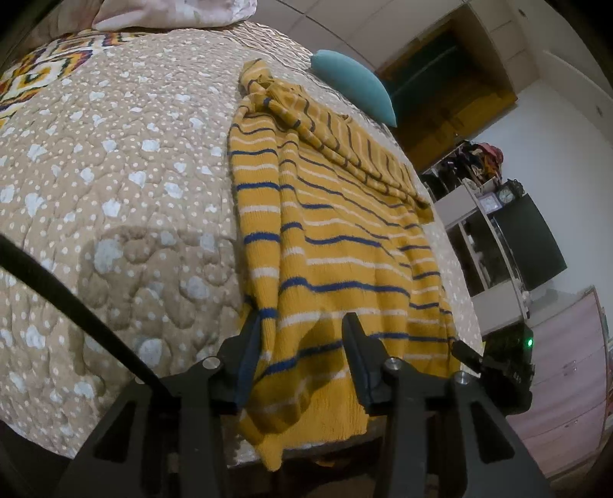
In camera coordinates, the surface at column 277, row 438 has a depth of 107 mm.
Of the surface at column 481, row 305 and the surface at column 213, row 338, the camera is farther from the surface at column 481, row 305.
The surface at column 110, row 234 sits 93 mm from the camera.
The distance separating the surface at column 277, row 438 and the surface at column 158, row 166 is roughly 191 mm.
